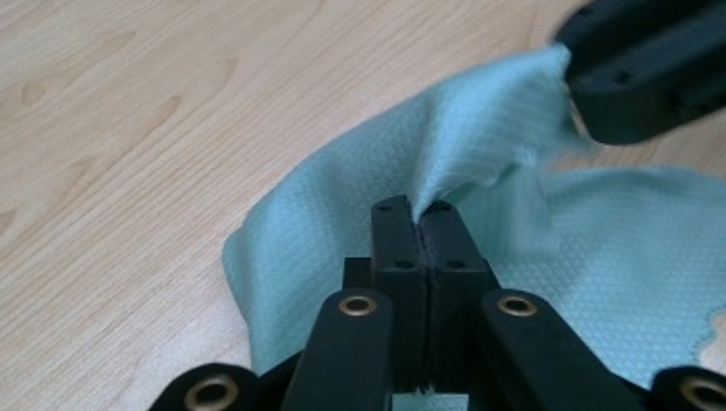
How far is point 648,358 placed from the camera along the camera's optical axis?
0.137 metres

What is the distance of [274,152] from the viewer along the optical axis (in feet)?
0.644

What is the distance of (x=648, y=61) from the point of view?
9.7cm

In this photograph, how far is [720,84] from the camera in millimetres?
93

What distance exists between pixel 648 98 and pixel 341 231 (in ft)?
0.268

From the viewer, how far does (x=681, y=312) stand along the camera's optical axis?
0.503 ft

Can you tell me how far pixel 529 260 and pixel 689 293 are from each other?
2.37 inches

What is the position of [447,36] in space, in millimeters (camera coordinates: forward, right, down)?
(228, 43, -86)

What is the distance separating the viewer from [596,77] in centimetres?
10.1

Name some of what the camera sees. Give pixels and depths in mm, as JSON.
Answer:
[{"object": "cloth", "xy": [507, 167], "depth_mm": 102}]

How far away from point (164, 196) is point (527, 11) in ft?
0.660

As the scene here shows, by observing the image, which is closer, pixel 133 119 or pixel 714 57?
pixel 714 57

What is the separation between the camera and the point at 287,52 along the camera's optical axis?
22.7 cm

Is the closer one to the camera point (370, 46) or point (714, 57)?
point (714, 57)

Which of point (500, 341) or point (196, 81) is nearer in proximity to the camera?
point (500, 341)

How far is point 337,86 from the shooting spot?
21.4cm

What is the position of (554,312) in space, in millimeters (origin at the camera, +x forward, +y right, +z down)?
(68, 29, 16)

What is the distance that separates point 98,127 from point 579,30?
20.1 centimetres
